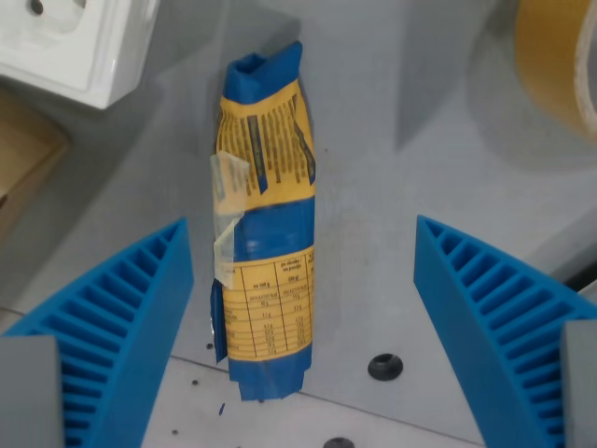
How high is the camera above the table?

~22.7 centimeters

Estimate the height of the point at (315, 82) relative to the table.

~0.0 centimeters

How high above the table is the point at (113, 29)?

~4.5 centimeters

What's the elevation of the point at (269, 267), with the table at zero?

~2.7 centimeters

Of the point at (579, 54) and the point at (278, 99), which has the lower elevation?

the point at (278, 99)

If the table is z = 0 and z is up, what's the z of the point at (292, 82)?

~2.1 centimeters

